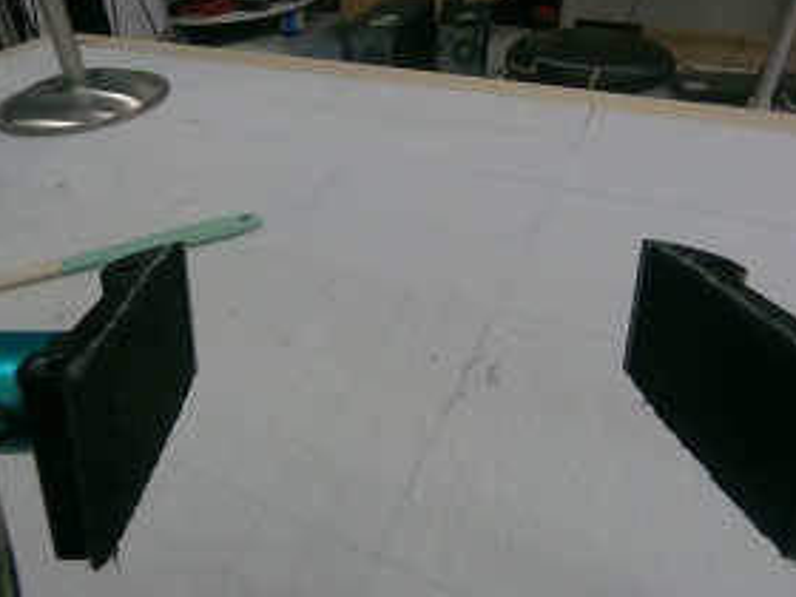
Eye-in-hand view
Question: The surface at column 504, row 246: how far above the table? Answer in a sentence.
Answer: Its height is 0 mm.

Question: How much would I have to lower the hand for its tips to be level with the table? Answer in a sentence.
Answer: The drop is 114 mm.

